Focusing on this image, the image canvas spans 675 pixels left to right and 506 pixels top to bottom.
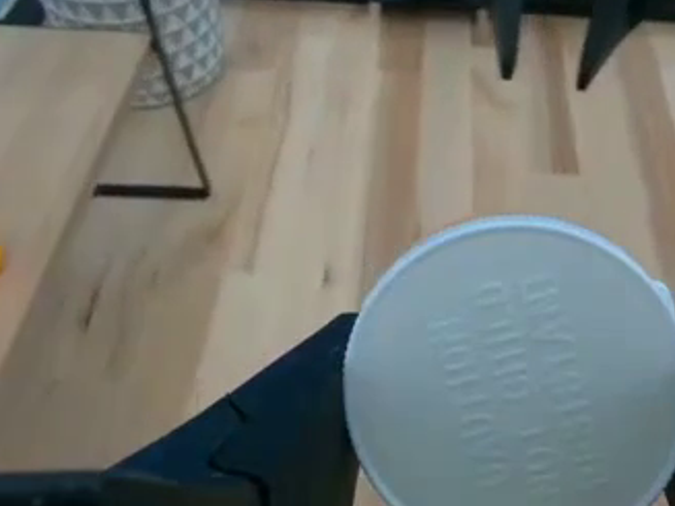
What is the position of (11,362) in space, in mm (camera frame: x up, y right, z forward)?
(-44, -129, 290)

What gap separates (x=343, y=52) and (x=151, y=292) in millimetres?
285

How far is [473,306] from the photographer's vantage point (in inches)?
3.27

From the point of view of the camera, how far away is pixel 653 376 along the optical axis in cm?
7.9

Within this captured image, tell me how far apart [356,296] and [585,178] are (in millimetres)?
211

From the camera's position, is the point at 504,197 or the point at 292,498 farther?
the point at 504,197

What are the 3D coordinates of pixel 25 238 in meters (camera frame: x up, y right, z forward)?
(0.007, -0.138, 0.321)

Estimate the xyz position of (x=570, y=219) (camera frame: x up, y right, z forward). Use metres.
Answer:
(0.025, 0.179, 0.492)

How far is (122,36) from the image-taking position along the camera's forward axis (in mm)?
407

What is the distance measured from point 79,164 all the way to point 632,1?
26.5cm

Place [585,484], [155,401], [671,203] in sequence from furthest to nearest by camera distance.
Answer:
[671,203] → [155,401] → [585,484]

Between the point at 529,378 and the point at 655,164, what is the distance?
0.51 meters

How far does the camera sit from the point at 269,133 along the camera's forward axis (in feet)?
1.84

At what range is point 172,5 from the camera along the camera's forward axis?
20.31 inches

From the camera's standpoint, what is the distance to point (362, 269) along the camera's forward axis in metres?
0.48

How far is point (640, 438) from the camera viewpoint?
80 mm

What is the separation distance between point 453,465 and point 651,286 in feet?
0.11

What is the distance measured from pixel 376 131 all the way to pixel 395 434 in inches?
19.11

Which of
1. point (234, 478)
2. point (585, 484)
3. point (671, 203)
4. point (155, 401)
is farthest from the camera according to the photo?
point (671, 203)

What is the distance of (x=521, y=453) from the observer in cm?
8.4

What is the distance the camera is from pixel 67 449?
41.7cm

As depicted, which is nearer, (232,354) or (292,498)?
(292,498)

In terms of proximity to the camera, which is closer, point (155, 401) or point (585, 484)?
point (585, 484)
